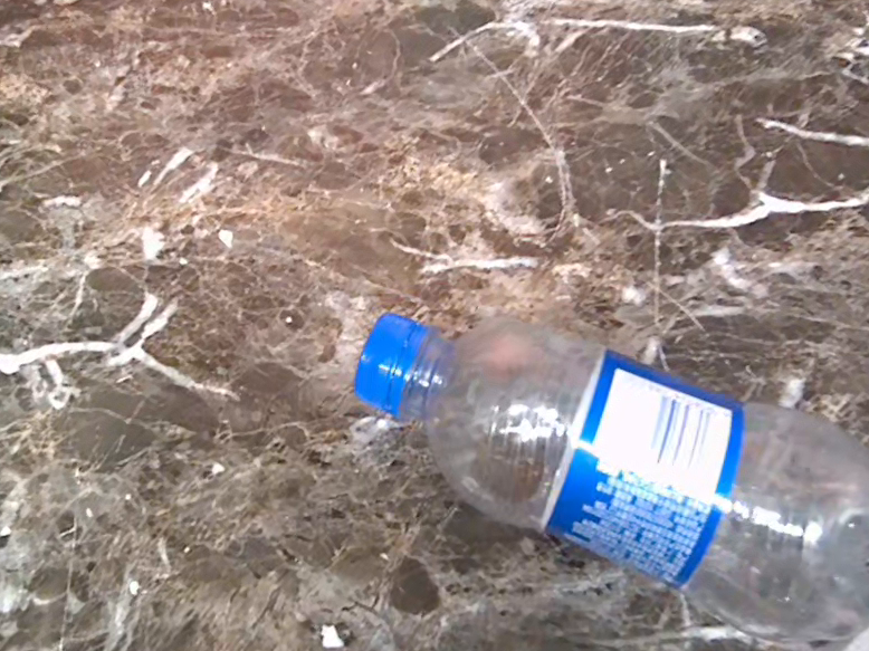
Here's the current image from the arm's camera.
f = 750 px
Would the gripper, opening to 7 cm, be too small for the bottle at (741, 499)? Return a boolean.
False
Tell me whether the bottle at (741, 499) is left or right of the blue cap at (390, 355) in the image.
right
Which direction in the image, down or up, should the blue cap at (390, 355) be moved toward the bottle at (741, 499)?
down
